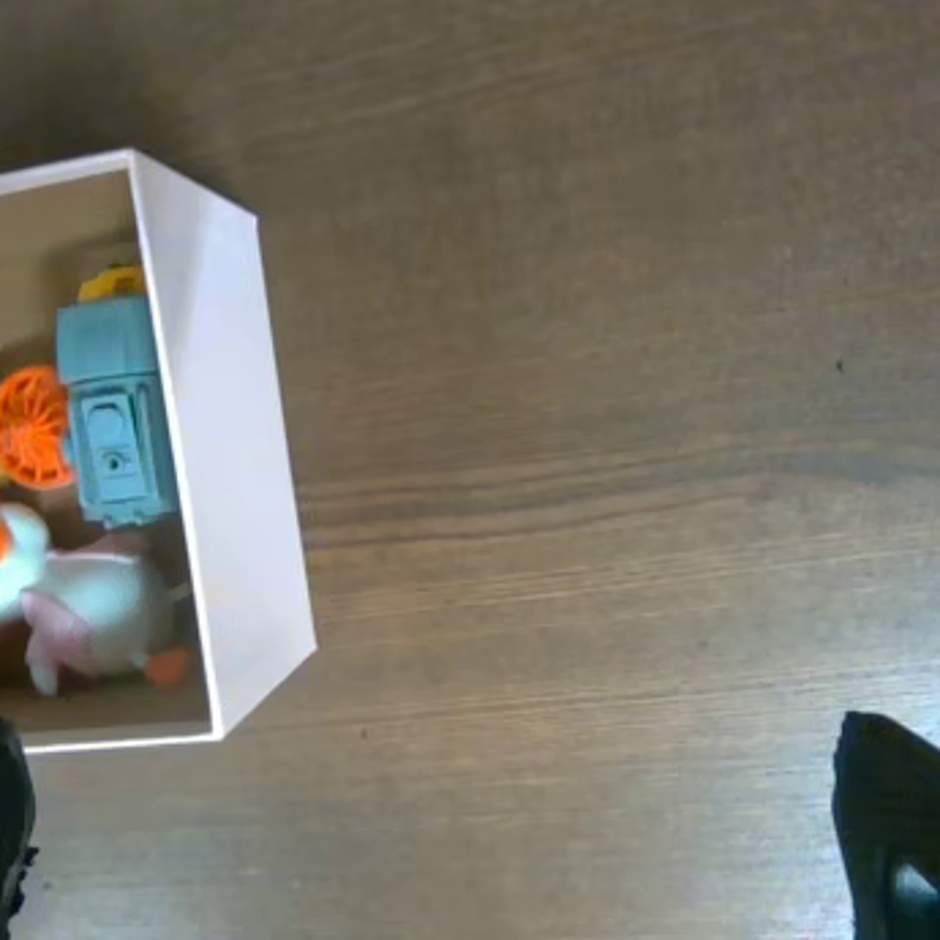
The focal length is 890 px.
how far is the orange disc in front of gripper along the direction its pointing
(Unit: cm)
26.6

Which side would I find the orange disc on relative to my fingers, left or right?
left

